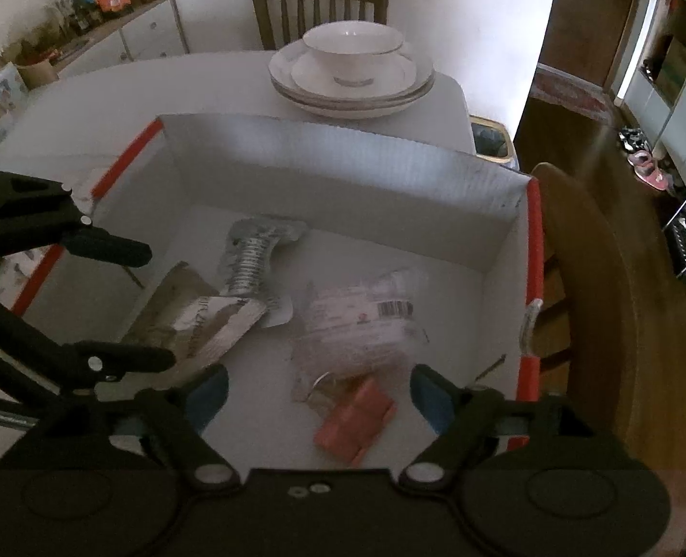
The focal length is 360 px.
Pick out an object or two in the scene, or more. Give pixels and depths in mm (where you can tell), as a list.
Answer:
- wooden chair (319, 6): 907 mm
- pink pack (355, 420): 207 mm
- white counter (88, 97): 506 mm
- clear packet (357, 319)
- bowl (353, 52)
- open white cardboard box (329, 160): 237 mm

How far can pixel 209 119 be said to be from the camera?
0.23m

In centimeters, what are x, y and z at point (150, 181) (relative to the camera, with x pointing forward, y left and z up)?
(25.1, 15.3, 7.9)

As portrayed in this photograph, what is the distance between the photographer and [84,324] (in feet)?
0.70

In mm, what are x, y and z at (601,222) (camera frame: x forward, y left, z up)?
(275, -248, 55)

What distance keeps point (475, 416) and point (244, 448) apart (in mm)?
183

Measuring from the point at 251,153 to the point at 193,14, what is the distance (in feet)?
4.17

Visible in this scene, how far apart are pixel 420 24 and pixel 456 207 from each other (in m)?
1.04

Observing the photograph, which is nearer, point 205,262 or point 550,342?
point 205,262

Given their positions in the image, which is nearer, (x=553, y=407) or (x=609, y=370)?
(x=553, y=407)

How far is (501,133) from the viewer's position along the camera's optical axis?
112.3 cm

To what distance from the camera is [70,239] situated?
0.15 meters

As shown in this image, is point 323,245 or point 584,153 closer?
point 323,245

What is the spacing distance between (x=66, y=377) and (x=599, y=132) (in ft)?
8.40

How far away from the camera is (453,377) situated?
237mm

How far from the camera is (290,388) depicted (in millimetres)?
235

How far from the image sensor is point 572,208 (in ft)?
1.00

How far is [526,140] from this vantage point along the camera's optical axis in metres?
1.60
